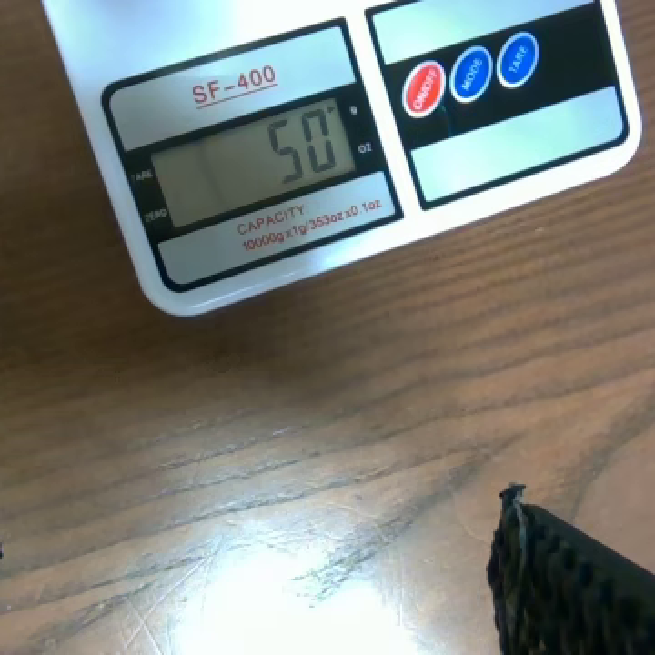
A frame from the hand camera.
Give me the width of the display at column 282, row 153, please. Just about 0.019 m.
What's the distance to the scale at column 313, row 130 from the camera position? I'd say 0.155 m.
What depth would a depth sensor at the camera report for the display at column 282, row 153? The camera is 0.154 m from the display at column 282, row 153.
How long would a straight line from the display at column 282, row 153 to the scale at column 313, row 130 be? Straight line: 0.010 m.
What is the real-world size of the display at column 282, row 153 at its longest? That's around 0.050 m.
